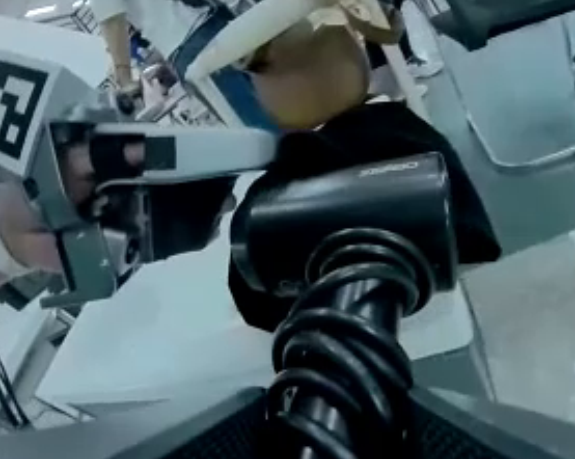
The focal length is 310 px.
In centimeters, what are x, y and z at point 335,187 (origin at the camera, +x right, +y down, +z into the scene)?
(2.1, -1.9, 13.6)

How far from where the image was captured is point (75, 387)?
431 mm

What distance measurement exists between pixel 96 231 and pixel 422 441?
19.5cm

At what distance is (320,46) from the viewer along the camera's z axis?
575 mm

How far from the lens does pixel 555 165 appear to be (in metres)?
0.70

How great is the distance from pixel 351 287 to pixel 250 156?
0.10 metres

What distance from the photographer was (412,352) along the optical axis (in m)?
0.18

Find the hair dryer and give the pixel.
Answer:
[347,231]

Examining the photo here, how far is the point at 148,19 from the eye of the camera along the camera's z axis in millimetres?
903

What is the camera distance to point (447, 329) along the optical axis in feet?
0.57

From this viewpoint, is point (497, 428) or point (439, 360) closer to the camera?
point (497, 428)

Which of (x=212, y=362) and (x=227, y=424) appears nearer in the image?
(x=227, y=424)

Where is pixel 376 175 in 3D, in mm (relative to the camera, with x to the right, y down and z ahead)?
(39, -24, 133)

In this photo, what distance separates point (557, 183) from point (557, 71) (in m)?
0.78

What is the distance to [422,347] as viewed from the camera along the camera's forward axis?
0.589 feet

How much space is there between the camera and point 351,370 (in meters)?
0.10

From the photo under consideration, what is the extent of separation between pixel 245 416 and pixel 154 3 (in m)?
1.18

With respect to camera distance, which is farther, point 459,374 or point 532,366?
point 532,366
